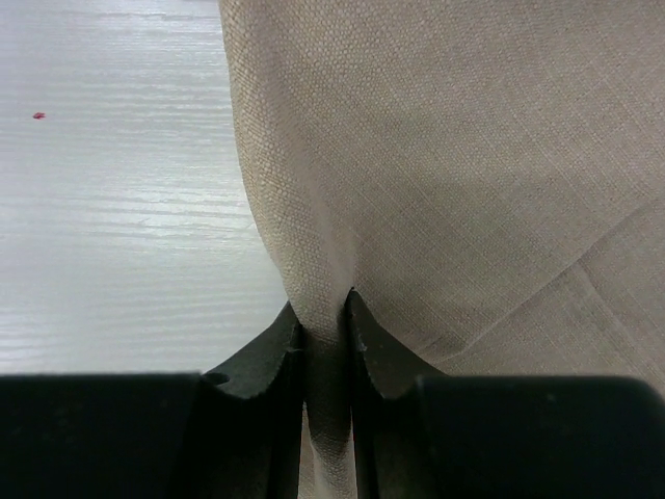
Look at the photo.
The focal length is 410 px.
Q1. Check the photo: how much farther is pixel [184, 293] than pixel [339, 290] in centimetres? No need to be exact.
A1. Roughly 2 centimetres.

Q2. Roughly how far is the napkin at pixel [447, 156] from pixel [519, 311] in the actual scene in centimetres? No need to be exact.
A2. 6 centimetres or so.

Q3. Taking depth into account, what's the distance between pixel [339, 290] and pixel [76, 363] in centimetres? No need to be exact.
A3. It's about 11 centimetres.

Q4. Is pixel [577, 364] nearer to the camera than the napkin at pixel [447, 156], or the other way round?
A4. The napkin at pixel [447, 156], I think.

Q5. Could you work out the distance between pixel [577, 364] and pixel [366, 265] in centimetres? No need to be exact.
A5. They're about 9 centimetres apart.

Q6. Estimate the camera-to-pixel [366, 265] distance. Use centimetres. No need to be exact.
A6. Estimated at 14 centimetres.

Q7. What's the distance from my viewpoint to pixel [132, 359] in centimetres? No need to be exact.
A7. The depth is 16 centimetres.

